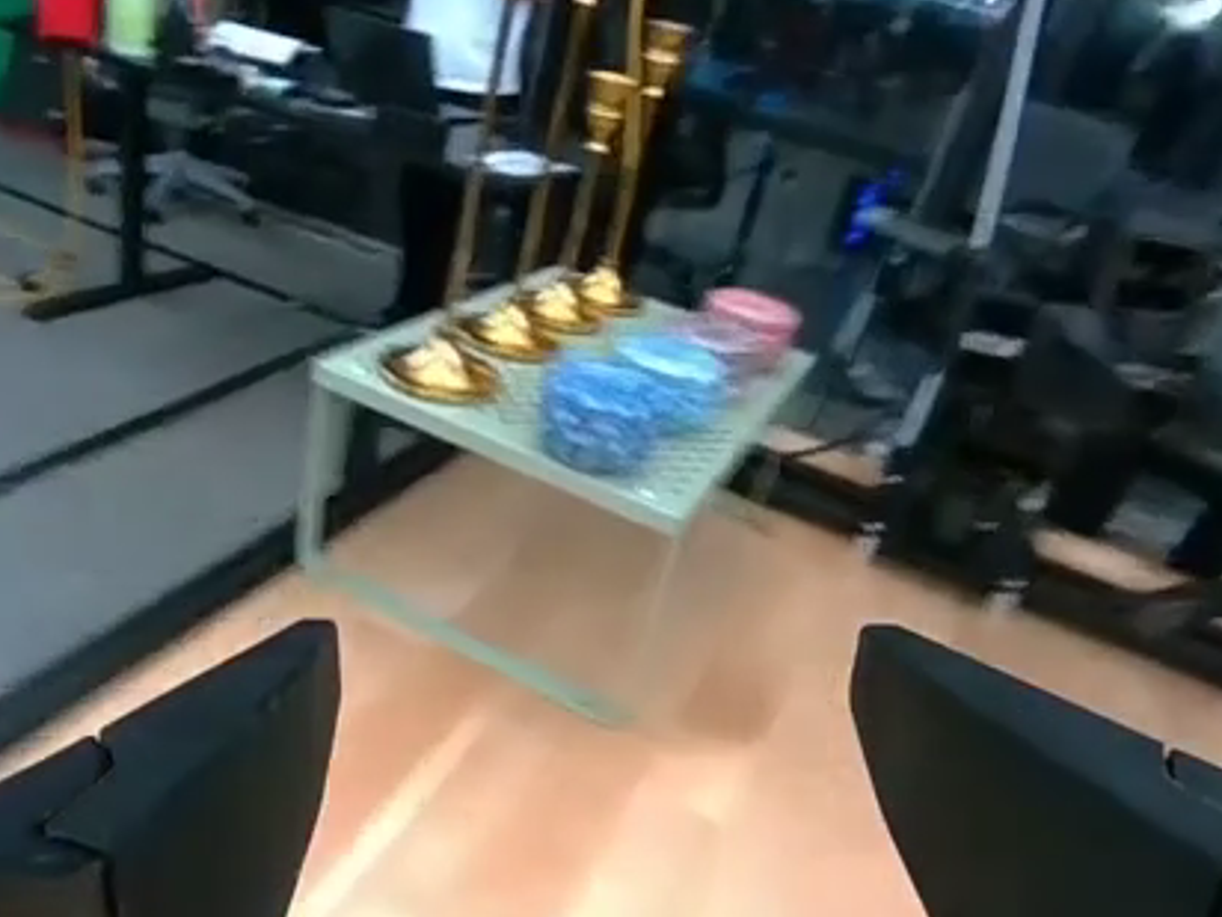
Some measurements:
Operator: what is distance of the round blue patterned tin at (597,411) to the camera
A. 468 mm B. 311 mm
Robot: A. 468 mm
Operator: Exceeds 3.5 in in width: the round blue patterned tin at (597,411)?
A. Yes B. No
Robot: B. No
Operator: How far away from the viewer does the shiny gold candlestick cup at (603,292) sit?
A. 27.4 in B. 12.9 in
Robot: A. 27.4 in
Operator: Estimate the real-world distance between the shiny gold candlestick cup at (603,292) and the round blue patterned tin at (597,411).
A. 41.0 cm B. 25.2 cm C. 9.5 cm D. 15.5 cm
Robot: B. 25.2 cm
